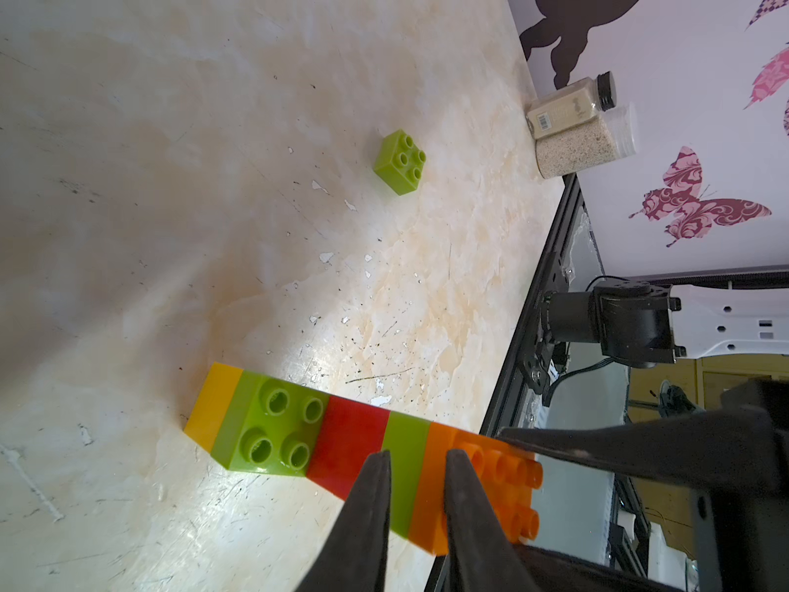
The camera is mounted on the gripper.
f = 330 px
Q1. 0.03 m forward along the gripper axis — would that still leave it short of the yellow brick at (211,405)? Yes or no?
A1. Yes.

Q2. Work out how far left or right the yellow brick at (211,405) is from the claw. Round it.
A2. Best guess: 9 cm to the left.

